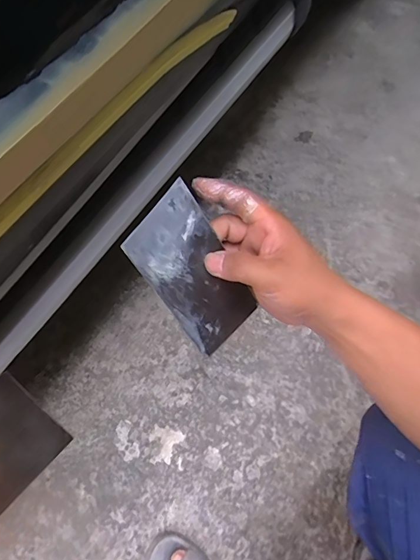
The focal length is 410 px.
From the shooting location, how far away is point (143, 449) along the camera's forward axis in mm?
686

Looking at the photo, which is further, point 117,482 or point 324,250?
point 324,250

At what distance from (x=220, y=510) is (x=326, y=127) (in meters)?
0.850

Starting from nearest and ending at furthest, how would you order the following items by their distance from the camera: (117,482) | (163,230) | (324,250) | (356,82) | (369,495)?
(163,230) < (369,495) < (117,482) < (324,250) < (356,82)

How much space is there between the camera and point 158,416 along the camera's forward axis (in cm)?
70.4

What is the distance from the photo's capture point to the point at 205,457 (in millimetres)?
688

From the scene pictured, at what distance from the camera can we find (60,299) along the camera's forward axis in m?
0.484

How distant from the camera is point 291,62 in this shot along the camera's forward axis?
1008 millimetres

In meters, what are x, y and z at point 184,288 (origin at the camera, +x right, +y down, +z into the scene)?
(-0.022, 0.007, 0.339)

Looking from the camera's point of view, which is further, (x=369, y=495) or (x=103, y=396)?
(x=103, y=396)

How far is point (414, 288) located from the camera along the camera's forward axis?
33.77 inches

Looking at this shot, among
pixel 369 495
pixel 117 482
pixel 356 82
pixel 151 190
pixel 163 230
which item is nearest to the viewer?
pixel 163 230

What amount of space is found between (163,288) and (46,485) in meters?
0.513

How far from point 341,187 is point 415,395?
66.7 centimetres

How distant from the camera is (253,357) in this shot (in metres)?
0.763

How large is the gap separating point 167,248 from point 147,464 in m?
0.496

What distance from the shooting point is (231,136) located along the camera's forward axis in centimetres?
93.3

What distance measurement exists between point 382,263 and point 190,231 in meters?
0.647

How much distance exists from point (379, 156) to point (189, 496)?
84.3cm

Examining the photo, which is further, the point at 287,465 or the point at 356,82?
the point at 356,82

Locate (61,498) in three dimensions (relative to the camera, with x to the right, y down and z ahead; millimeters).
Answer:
(-245, 360, 637)

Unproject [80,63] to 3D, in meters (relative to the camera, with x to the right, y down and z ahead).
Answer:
(-0.085, -0.142, 0.265)

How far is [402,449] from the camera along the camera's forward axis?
0.425 m
